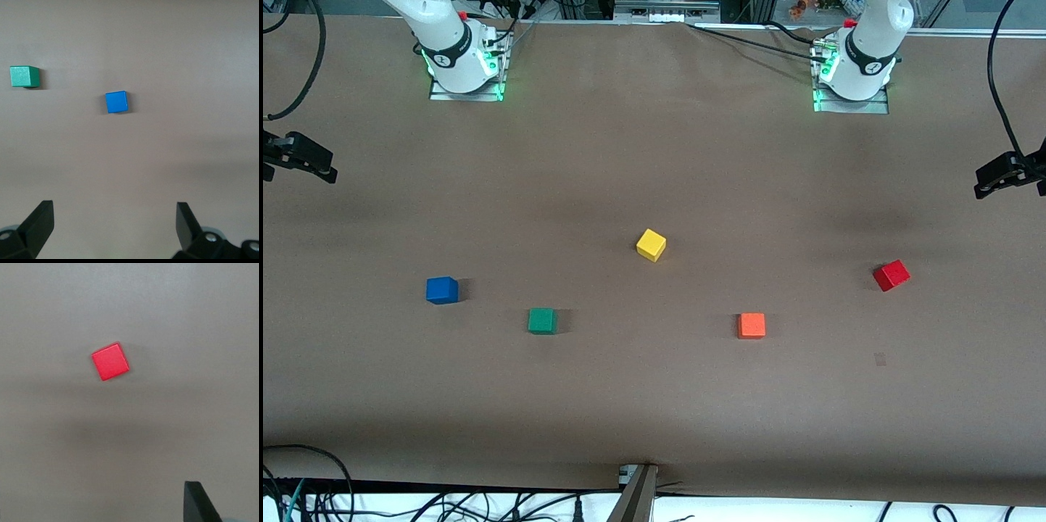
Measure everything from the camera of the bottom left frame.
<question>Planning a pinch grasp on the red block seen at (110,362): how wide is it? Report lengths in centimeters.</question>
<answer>5.4 cm.</answer>
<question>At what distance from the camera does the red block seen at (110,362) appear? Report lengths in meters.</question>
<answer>0.518 m.</answer>
